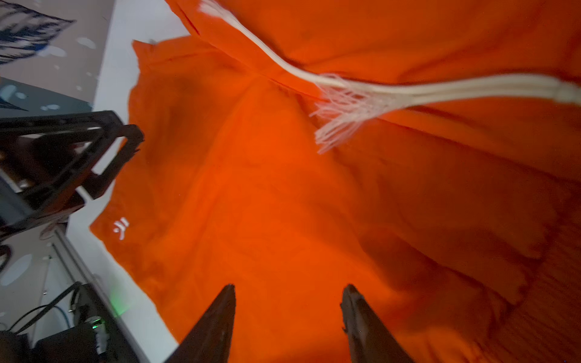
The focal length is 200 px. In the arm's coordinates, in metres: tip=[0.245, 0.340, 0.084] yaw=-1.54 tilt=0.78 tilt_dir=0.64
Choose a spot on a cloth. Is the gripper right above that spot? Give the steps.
Cloth: at (434, 213)
Where the gripper would land: (329, 263)
Error right in the picture ≈ 0.066 m
Error up in the picture ≈ 0.033 m
Picture right, in the arm's axes = (cos(yaw), sin(yaw)) = (cos(-1.54), sin(-1.54)) = (0.031, -1.000)
Picture up, in the arm's axes = (-sin(yaw), cos(yaw)) = (1.000, 0.031)
Move = error right · picture right + error up · picture up = 0.066 · (0.031, -1.000) + 0.033 · (1.000, 0.031) = (0.035, -0.065) m
New position = tip + move = (0.245, 0.340) + (0.035, -0.065) = (0.280, 0.275) m
Length of the move = √(0.035² + (-0.065)²) = 0.074 m
Lined up (within 0.02 m)? 0.074 ≥ 0.02, so no
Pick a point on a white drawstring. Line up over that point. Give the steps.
White drawstring: at (360, 101)
Where the gripper would land: (329, 263)
Error right in the picture ≈ 0.030 m
Error up in the picture ≈ 0.103 m
Picture right, in the arm's axes = (cos(yaw), sin(yaw)) = (cos(-1.54), sin(-1.54)) = (0.031, -1.000)
Picture up, in the arm's axes = (-sin(yaw), cos(yaw)) = (1.000, 0.031)
Move = error right · picture right + error up · picture up = 0.030 · (0.031, -1.000) + 0.103 · (1.000, 0.031) = (0.104, -0.027) m
New position = tip + move = (0.245, 0.340) + (0.104, -0.027) = (0.349, 0.313) m
Length of the move = √(0.104² + (-0.027)²) = 0.107 m
Lined up before the move (within 0.02 m)? 0.107 ≥ 0.02, so no
